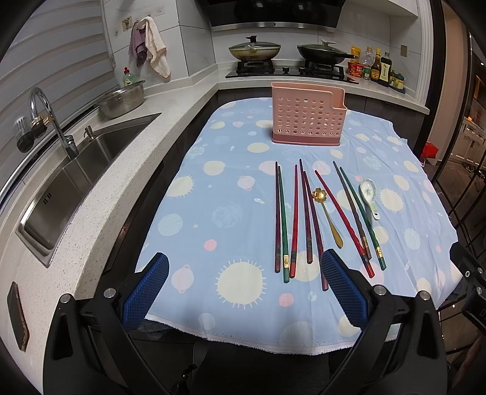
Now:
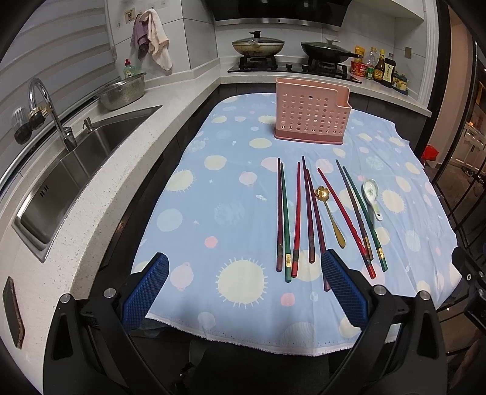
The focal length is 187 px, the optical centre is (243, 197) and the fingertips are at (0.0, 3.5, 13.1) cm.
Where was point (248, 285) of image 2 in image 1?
[247, 286]
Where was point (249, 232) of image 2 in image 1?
[248, 234]
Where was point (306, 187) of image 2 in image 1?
[304, 189]
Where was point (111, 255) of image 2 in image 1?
[114, 259]
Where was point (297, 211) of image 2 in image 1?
[295, 213]
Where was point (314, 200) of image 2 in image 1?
[311, 202]
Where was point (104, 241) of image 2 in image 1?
[107, 246]
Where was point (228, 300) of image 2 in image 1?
[228, 301]
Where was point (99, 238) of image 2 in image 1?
[102, 243]
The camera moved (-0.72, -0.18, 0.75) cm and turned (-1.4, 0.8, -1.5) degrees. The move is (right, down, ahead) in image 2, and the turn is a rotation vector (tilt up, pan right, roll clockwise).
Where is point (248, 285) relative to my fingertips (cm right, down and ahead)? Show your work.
Same point in image 1: (247, 286)
Lens distortion: small
Without the rotation = (247, 286) rotated by (1.4, -0.8, 1.5) degrees = (242, 280)
Shift in x = 242 - 248 = -6 px, too small to triangulate
Depth ~ 22.3 cm
Right of the camera ~ 0.7 cm
Down from the camera ~ 11.4 cm
From the fingertips = (right, down, depth) - fingertips = (0.7, 11.4, 22.3) - (0.0, 3.5, 13.1) = (0.7, 7.9, 9.2) cm
Is that point where the fingertips would close? no
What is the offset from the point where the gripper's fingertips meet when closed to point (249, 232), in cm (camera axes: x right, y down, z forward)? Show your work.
Same point in image 1: (248, 234)
Lens distortion: small
Without the rotation = (248, 234) rotated by (1.4, -0.8, 1.5) degrees = (244, 229)
Shift in x = 244 - 249 = -5 px, too small to triangulate
Depth ~ 27.9 cm
Right of the camera = (x - centre x) * depth / focal length = (249 - 243) * 27.9 / 187 = 0.9 cm
Down from the camera = (y - centre y) * depth / focal length = (232 - 197) * 27.9 / 187 = 5.2 cm
From the fingertips = (right, down, depth) - fingertips = (0.9, 5.2, 27.9) - (0.0, 3.5, 13.1) = (0.9, 1.7, 14.8) cm
Is that point where the fingertips would close? no
